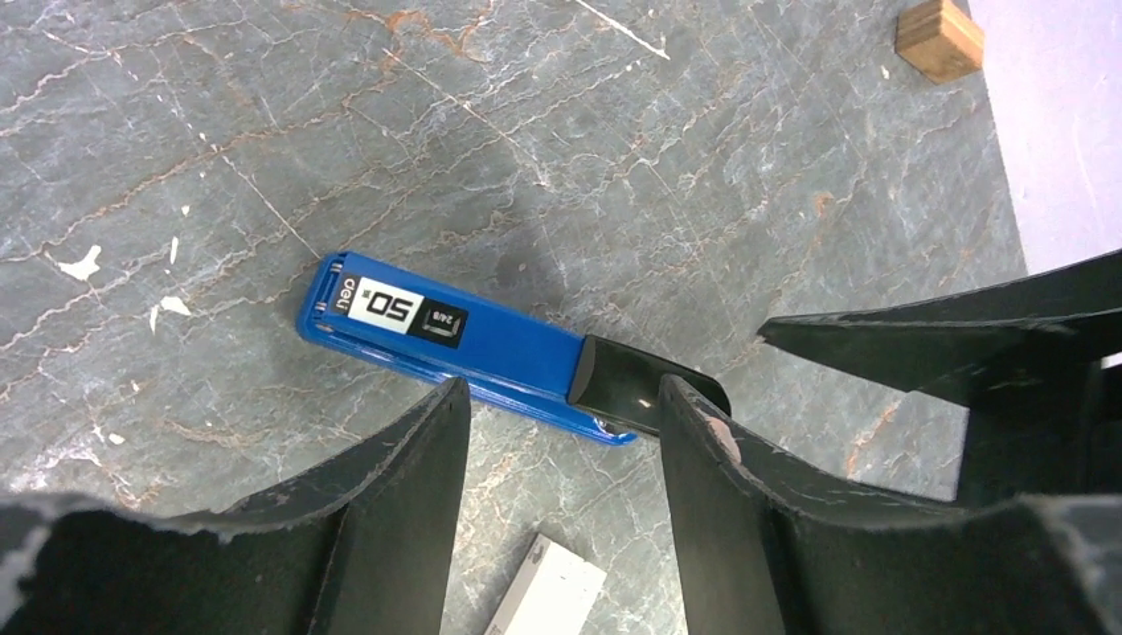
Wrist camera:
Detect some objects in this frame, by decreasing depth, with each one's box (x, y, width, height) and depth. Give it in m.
wooden block: [896, 0, 88, 83]; 0.378 m
white rectangular block: [486, 534, 120, 101]; 0.226 m
blue stapler: [296, 251, 436, 195]; 0.190 m

